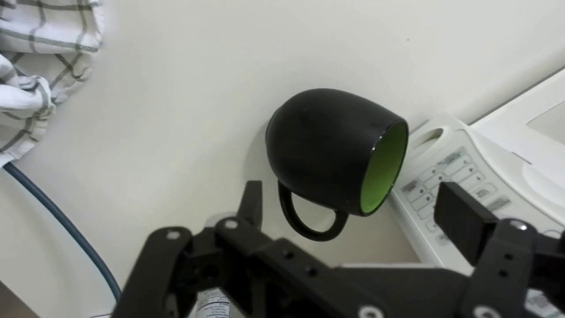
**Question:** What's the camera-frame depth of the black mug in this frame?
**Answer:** 24.4 centimetres

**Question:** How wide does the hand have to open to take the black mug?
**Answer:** 11.8 centimetres

